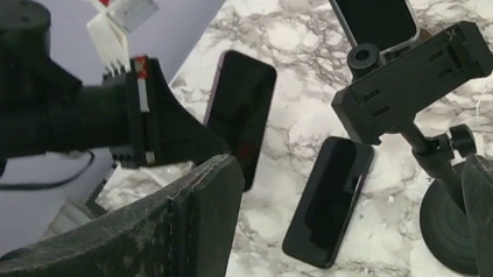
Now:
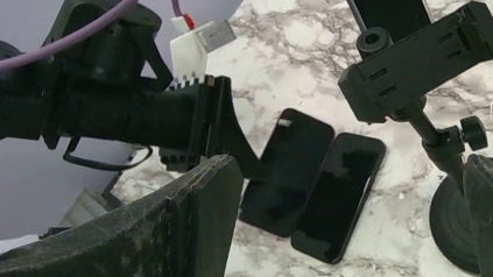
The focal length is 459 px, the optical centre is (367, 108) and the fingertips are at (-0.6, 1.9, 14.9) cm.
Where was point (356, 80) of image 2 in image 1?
[350, 103]
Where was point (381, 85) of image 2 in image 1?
[375, 106]
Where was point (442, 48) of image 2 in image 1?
[433, 66]
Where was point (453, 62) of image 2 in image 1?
[445, 80]
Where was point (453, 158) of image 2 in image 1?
[444, 165]
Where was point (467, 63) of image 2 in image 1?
[458, 80]
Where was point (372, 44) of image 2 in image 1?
[362, 61]
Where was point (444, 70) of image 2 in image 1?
[436, 88]
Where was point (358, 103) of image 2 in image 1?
[352, 124]
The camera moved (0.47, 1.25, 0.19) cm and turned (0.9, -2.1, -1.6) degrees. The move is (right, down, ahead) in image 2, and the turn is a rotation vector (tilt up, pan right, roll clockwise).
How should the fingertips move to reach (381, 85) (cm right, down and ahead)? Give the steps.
Match in image 1: (375, 106)
Lens distortion: small
Corrected for the turn = (375, 106) rotated by (-0.9, 2.1, 1.6) degrees = (392, 114)
Parallax in y = 114 - 85 = 29 px
Pixels from centre = 114 - 108 = 6 px
Depth = (focal length × move down - pixels from centre × move ahead) / parallax = (459 × 1.25 - 6 × 0.19) / 29 = (573.75 - 1.14) / 29 = 572.61 / 29 = 19.7 cm
Right of the camera = (x - centre x) × depth / focal length = (381 - 367) × 19.7 / 459 = 0.6 cm
Down from the camera = (y - centre y) × depth / focal length = (85 - 108) × 19.7 / 459 = -1.0 cm
From the fingertips = (right, down, depth) - fingertips = (0.6, -1.0, 19.7) - (-0.6, 1.9, 14.9) = (1.2, -2.9, 4.8) cm
If I closed now, would that point be between the fingertips? no
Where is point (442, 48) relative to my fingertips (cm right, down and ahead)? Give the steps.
Match in image 1: (433, 66)
Lens distortion: small
Corrected for the turn = (433, 66) rotated by (-0.9, 2.1, 1.6) degrees = (451, 75)
Parallax in y = 75 - 48 = 27 px
Pixels from centre = 75 - 108 = -33 px
Depth = (focal length × move down - pixels from centre × move ahead) / parallax = (459 × 1.25 - (-33) × 0.19) / 27 = (573.75 - (-6.27)) / 27 = 580.02 / 27 = 21.5 cm
Right of the camera = (x - centre x) × depth / focal length = (442 - 367) × 21.5 / 459 = 3.5 cm
Down from the camera = (y - centre y) × depth / focal length = (48 - 108) × 21.5 / 459 = -2.8 cm
From the fingertips = (right, down, depth) - fingertips = (3.5, -2.8, 21.5) - (-0.6, 1.9, 14.9) = (4.1, -4.7, 6.6) cm
If I closed now, would that point be between the fingertips? no
